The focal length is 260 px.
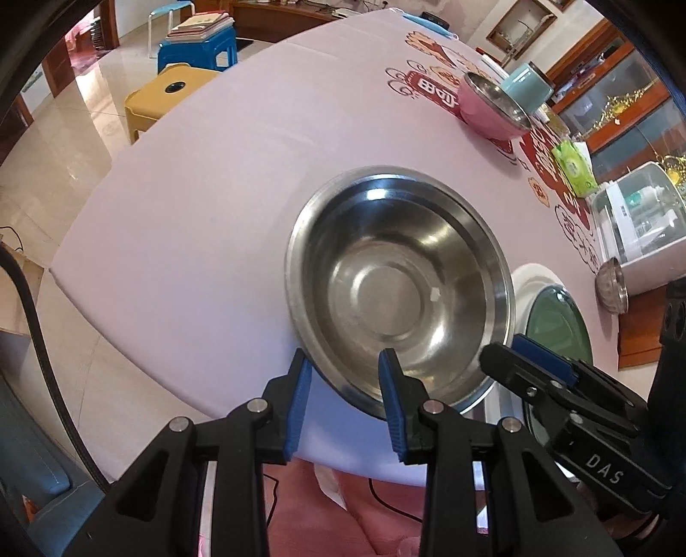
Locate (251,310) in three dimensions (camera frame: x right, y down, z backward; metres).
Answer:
(-0.055, 0.012, -0.155)

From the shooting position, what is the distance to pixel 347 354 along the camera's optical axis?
0.152m

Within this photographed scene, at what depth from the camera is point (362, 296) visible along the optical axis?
17.2 cm

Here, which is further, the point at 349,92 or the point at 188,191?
the point at 349,92

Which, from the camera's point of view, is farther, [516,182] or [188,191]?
[516,182]

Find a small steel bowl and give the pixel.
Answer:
(613, 287)

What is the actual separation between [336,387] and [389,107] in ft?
0.977

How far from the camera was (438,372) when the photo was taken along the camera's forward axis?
154mm

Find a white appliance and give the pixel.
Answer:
[639, 231]

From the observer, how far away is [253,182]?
0.581ft

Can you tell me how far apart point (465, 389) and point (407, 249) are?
104 mm

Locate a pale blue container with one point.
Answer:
[527,86]

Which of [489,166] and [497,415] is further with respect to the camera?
[489,166]

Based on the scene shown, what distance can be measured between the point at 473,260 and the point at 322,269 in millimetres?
107

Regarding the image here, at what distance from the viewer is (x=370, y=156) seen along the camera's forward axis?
0.710ft

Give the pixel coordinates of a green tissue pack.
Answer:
(575, 167)

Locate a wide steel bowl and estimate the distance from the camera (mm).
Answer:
(398,282), 183 mm

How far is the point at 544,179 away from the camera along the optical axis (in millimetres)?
343

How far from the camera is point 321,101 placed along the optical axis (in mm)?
222

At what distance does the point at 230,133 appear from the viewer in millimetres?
183

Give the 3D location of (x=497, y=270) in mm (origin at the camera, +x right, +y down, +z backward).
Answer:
(107, -14, -159)

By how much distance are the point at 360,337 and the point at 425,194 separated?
0.338 ft

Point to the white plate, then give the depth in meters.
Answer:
(535, 279), 0.217 meters
